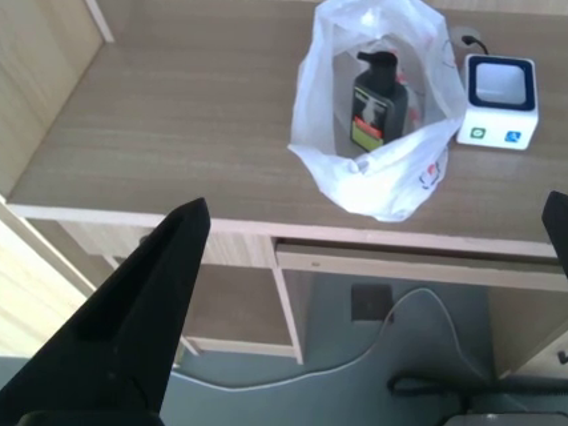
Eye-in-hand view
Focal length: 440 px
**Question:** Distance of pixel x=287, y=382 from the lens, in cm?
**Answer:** 106.5 centimeters or so.

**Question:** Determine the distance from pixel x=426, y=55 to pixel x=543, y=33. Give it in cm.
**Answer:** Roughly 26.9 centimeters.

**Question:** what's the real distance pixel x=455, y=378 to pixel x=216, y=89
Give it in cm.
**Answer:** Somewhere around 84.5 centimeters.

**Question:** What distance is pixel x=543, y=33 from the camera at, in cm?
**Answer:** That's 68.6 centimeters.

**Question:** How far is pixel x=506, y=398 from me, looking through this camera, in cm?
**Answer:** It's roughly 98.4 centimeters from the lens.

